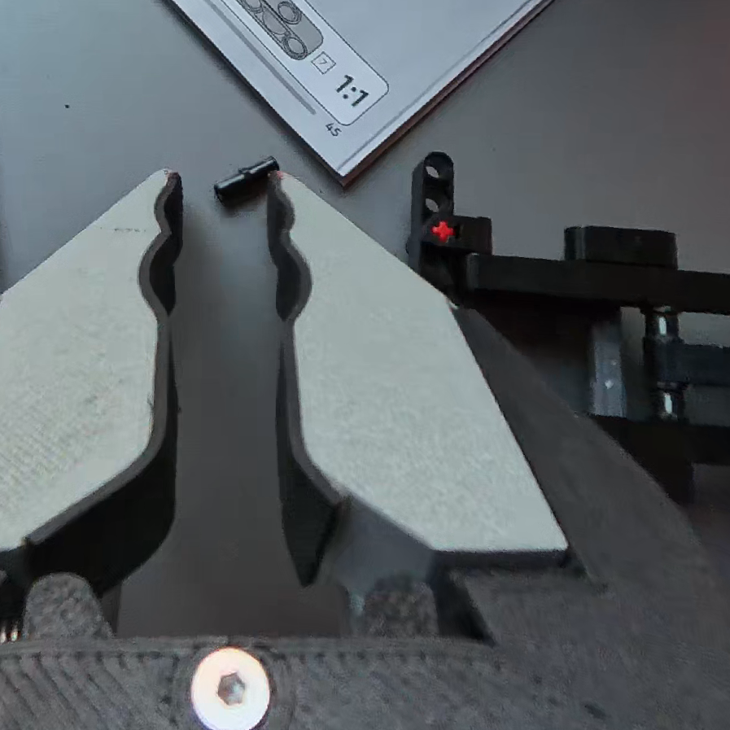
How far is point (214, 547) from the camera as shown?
0.484 ft

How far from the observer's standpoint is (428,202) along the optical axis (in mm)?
160

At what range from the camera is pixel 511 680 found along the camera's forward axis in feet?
0.196

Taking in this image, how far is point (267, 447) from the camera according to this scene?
0.498 feet

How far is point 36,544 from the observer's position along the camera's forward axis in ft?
0.205

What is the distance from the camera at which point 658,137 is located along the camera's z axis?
0.186 m

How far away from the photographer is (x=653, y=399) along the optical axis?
157 millimetres

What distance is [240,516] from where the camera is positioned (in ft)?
0.490
